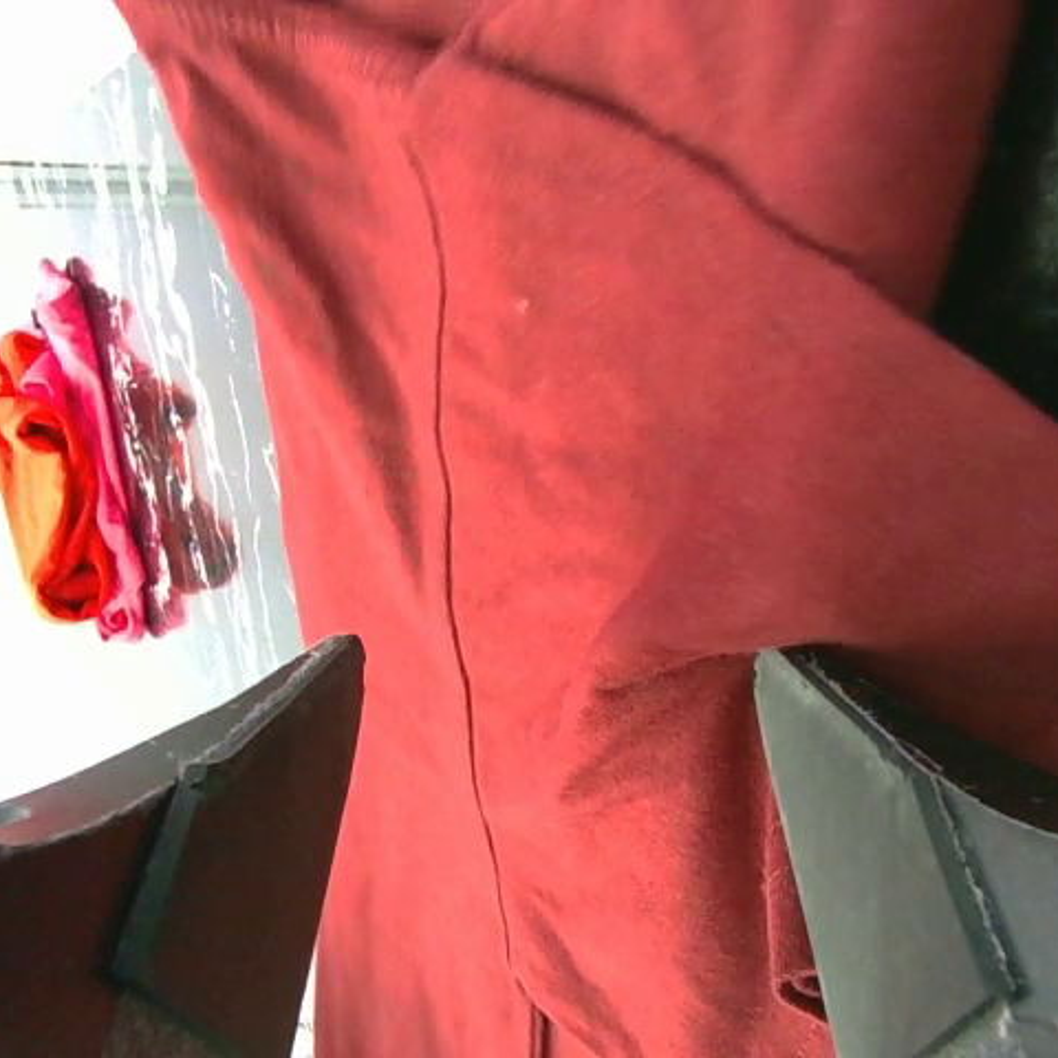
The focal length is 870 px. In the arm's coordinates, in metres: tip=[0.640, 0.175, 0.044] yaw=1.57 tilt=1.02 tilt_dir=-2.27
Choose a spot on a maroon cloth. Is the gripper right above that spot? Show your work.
Maroon cloth: pixel (587, 263)
Spot straight below the gripper: (600, 636)
Gap right in the image ~ -0.010 m
Gap up in the image ~ 0.064 m
Image right, in the arm's axes = (cos(yaw), sin(yaw)) = (cos(1.57), sin(1.57)) = (0.001, 1.000)
Image up, in the arm's axes = (-sin(yaw), cos(yaw)) = (-1.000, 0.001)
Move = gap right * image right + gap up * image up = -0.010 * (0.001, 1.000) + 0.064 * (-1.000, 0.001) = (-0.064, -0.010) m
Target = tip + move = (0.640, 0.175) + (-0.064, -0.010) = (0.576, 0.165) m
Length of the move = sqrt((-0.064)**2 + (-0.010)**2) = 0.065 m
Lined up (within 0.02 m)? 0.065 >= 0.02, so no
